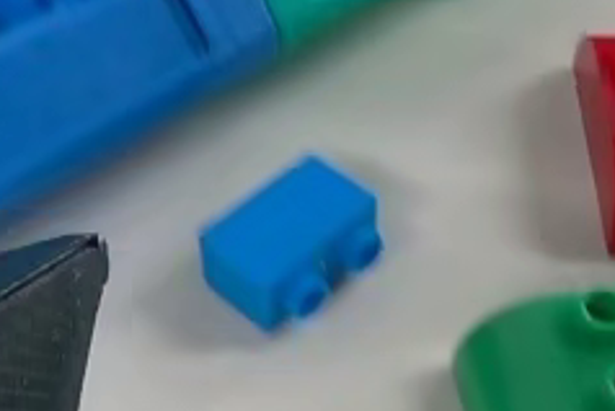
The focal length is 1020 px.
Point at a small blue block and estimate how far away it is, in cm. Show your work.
Pixel: (272, 259)
Opposite edges: (224, 296), (371, 191)
Apparent size = √((371 − 224)² + (296 − 191)²) = 181 px
Physical size ≈ 3.5 cm
Distance = focal length × physical size ÷ apparent size = 1020 × 3.5 ÷ 181 = 19.7 cm
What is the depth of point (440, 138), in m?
0.233
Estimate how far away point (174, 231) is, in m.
0.211
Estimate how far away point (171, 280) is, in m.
0.202
